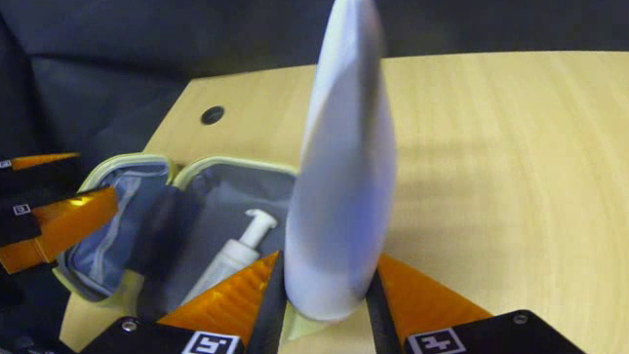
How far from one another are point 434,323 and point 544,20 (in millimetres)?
565

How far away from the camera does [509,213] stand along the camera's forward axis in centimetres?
33.3

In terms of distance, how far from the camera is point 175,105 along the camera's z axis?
2.016ft

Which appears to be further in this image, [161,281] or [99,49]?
[99,49]

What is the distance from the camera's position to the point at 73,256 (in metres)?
0.379

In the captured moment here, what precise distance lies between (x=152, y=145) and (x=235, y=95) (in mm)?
204

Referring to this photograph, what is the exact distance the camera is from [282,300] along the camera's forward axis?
123 mm

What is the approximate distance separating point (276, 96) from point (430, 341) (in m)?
0.540

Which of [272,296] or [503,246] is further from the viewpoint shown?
[503,246]

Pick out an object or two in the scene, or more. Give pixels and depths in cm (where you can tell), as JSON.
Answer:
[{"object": "white tube", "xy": [344, 168]}, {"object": "suitcase", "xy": [161, 216], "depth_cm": 37.8}, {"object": "wooden table", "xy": [550, 188], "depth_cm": 32.8}]

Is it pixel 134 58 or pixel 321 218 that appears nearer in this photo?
pixel 321 218

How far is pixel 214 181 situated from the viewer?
444mm

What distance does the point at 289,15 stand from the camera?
43.8 cm

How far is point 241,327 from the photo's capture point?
0.301ft

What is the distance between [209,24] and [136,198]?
0.355 metres

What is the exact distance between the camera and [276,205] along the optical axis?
42.0 centimetres

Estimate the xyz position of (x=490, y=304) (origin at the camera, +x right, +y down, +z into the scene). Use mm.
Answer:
(188, 172, 283)

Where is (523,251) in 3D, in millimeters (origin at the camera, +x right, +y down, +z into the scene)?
(241, 113, 302)
